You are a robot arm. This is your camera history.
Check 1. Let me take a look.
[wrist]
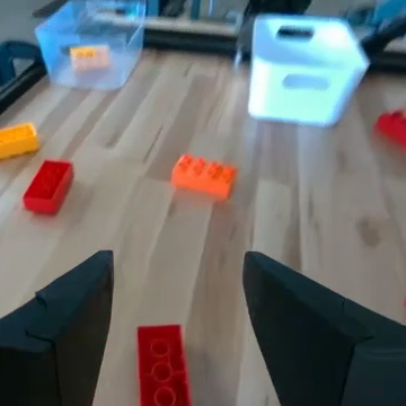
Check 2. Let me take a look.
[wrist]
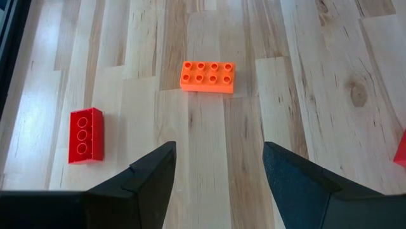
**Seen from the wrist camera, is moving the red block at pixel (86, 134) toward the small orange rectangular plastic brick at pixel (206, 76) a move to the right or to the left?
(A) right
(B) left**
A

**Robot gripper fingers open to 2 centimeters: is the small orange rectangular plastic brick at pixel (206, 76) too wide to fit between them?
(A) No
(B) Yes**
B

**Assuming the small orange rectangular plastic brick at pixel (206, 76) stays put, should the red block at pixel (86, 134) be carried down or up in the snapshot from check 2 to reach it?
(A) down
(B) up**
B

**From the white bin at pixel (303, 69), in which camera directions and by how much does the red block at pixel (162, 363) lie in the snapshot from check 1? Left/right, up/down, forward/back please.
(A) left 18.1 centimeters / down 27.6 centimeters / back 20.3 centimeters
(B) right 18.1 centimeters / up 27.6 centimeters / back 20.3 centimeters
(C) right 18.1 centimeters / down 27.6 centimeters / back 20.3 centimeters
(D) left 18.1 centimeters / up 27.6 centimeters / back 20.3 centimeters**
A

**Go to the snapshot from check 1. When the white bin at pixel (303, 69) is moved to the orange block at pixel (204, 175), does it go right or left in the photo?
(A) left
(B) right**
A

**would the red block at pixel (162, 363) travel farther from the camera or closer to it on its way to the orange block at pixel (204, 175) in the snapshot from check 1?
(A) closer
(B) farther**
B

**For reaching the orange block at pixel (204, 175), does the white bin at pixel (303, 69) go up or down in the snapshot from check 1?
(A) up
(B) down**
B

